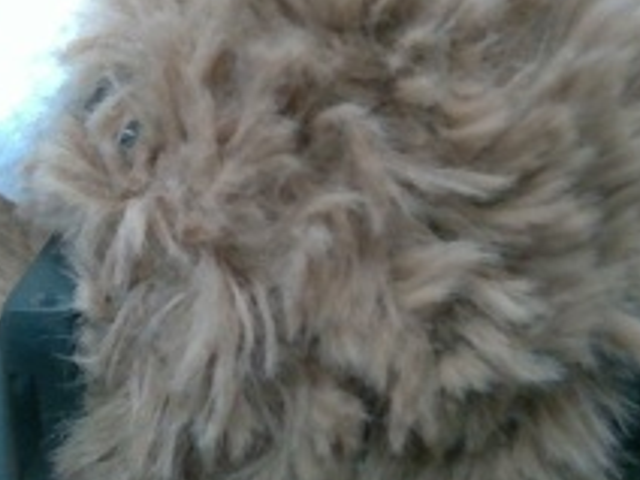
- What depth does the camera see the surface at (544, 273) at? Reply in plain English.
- From the viewpoint of this photo, the surface at (544, 273) is 2.8 inches away.
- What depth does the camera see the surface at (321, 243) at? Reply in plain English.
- From the viewpoint of this photo, the surface at (321, 243) is 2.7 inches away.
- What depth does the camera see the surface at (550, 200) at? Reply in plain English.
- From the viewpoint of this photo, the surface at (550, 200) is 2.7 inches away.
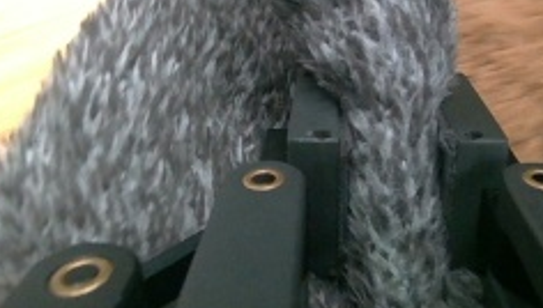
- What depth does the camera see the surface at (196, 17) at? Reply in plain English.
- From the viewpoint of this photo, the surface at (196, 17) is 5.5 inches away.
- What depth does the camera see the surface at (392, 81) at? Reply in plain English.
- From the viewpoint of this photo, the surface at (392, 81) is 3.3 inches away.
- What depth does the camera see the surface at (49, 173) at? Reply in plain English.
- From the viewpoint of this photo, the surface at (49, 173) is 4.3 inches away.
